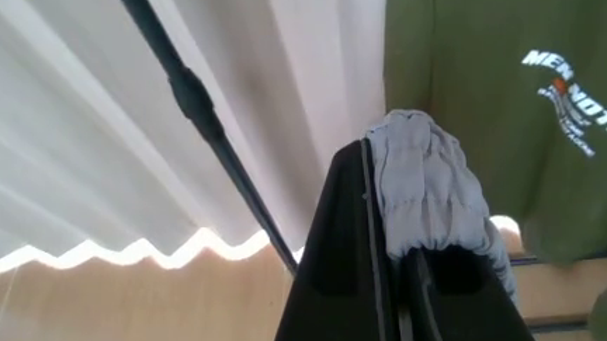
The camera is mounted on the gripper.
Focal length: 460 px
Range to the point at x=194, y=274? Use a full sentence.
From the viewpoint of this photo, the point at x=194, y=274 is 1363 millimetres away.
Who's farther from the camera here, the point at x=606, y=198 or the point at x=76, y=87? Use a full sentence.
Looking at the point at x=606, y=198 and the point at x=76, y=87, the one further back is the point at x=76, y=87.
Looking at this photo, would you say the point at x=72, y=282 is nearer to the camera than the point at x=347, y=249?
no
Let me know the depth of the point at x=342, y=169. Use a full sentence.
The scene depth at the point at x=342, y=169 is 115 millimetres.
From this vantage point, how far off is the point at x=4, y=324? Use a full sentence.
The camera is separated from the point at x=4, y=324 by 1444 millimetres.
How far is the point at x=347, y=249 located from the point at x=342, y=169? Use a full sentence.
The point at x=347, y=249 and the point at x=342, y=169 sit about 29 millimetres from each other.
